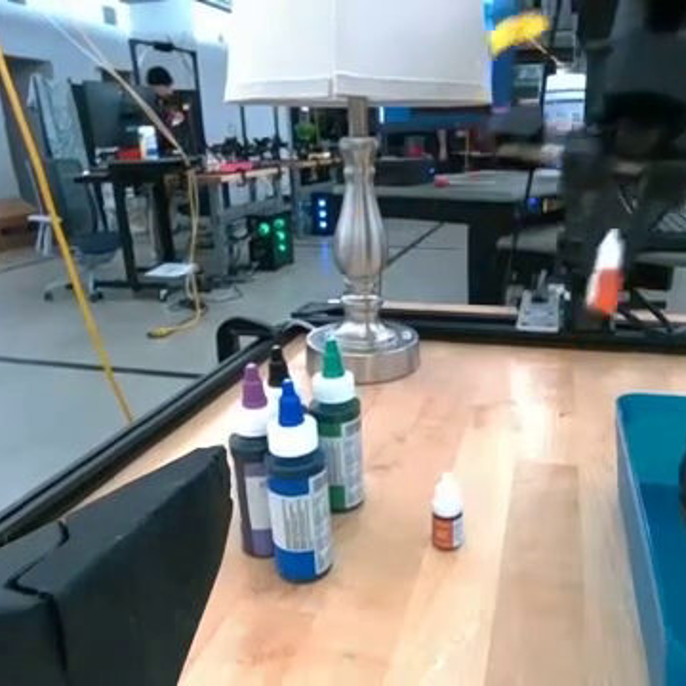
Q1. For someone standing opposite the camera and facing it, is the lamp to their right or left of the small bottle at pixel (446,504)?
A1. Right

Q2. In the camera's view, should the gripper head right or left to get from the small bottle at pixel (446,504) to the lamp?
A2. Left

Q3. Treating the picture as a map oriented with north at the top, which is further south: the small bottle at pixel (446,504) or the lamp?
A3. The small bottle

